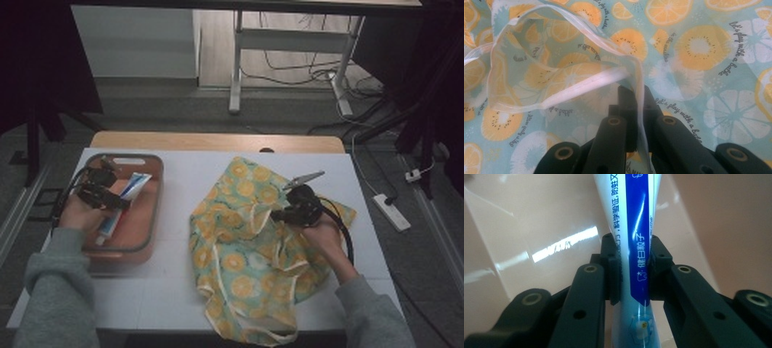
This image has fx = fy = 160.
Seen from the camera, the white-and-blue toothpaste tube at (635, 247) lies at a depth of 86 mm.
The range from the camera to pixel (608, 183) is 84 mm.
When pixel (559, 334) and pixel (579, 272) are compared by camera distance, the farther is pixel (579, 272).
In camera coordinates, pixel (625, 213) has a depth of 84 mm.
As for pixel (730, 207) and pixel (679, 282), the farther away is pixel (730, 207).
